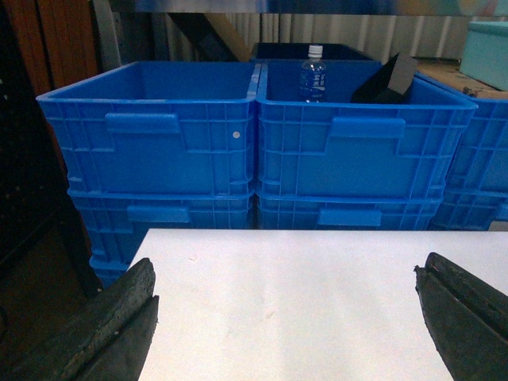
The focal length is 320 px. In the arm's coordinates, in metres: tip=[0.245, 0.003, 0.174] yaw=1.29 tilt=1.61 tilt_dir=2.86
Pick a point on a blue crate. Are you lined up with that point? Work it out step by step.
Blue crate: at (144, 127)
Going straight down, the gripper lands: below the image
Gap right in the image ~ -0.174 m
Gap up in the image ~ 0.369 m
Image right, in the arm's axes = (cos(yaw), sin(yaw)) = (cos(1.29), sin(1.29)) = (0.277, 0.961)
Image up, in the arm's axes = (-sin(yaw), cos(yaw)) = (-0.961, 0.277)
Move = gap right * image right + gap up * image up = -0.174 * (0.277, 0.961) + 0.369 * (-0.961, 0.277) = (-0.403, -0.065) m
Target = tip + move = (0.245, 0.003) + (-0.403, -0.065) = (-0.158, -0.062) m
Length of the move = sqrt((-0.403)**2 + (-0.065)**2) = 0.408 m
Lined up (within 0.02 m)? 0.408 >= 0.02, so no
